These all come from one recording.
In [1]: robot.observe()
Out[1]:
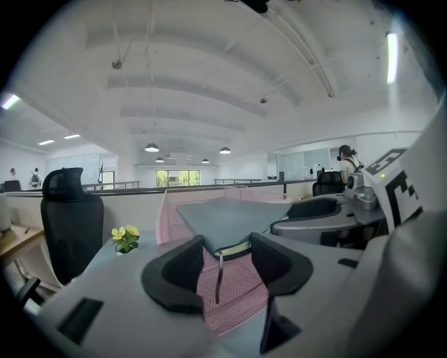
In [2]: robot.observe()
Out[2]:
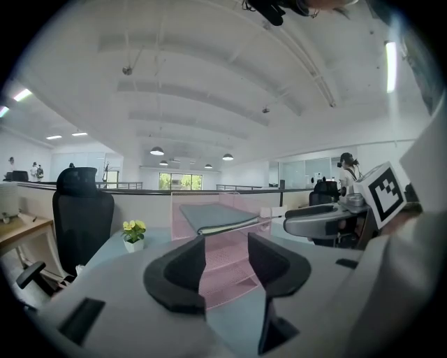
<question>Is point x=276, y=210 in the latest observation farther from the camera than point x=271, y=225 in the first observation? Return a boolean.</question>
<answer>True</answer>
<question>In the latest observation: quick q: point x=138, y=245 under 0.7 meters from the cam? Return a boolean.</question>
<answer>True</answer>
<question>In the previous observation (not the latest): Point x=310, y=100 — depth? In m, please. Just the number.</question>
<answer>2.30</answer>
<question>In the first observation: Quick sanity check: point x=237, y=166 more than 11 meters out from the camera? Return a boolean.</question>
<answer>False</answer>
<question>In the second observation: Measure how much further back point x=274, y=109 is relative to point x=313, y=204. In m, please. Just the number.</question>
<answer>1.79</answer>
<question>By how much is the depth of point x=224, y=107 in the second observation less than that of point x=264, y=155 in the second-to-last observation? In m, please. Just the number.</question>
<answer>1.22</answer>
